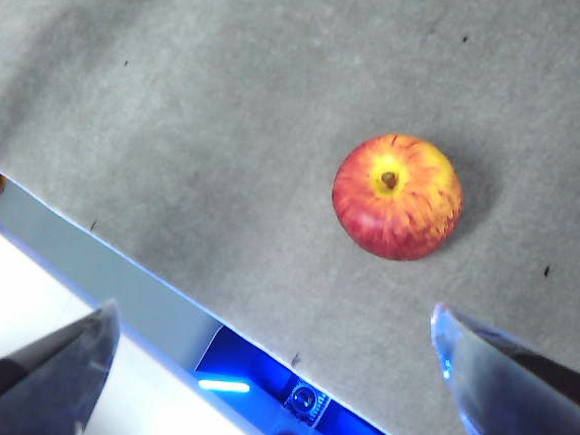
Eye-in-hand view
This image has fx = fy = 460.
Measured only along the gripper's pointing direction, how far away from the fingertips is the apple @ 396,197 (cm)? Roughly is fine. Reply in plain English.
The forward offset of the apple @ 396,197 from the gripper's fingertips along the gripper's axis is 12 centimetres.
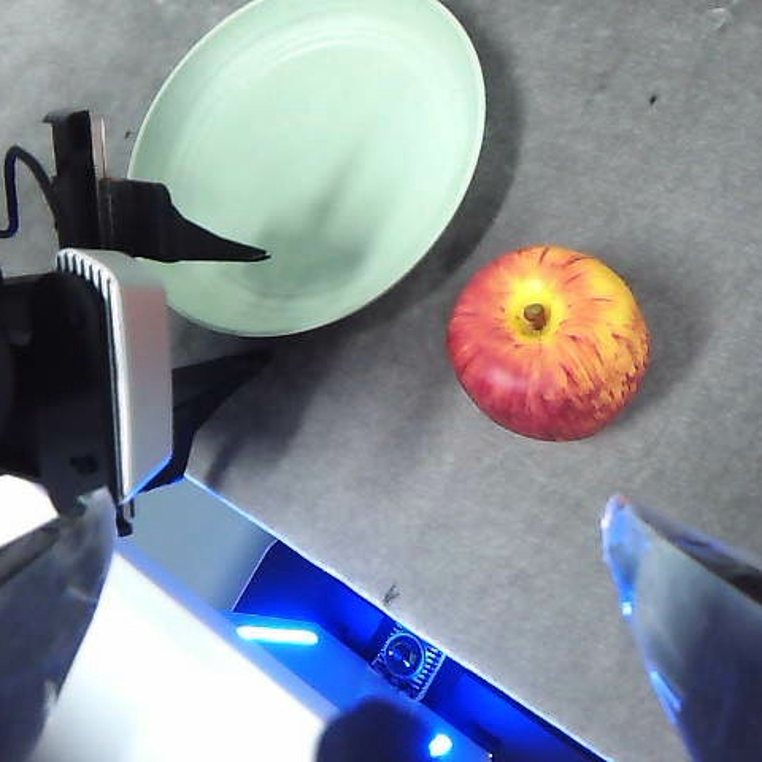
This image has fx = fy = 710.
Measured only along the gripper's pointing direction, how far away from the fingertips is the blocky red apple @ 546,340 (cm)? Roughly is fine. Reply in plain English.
The forward offset of the blocky red apple @ 546,340 from the gripper's fingertips along the gripper's axis is 12 centimetres.
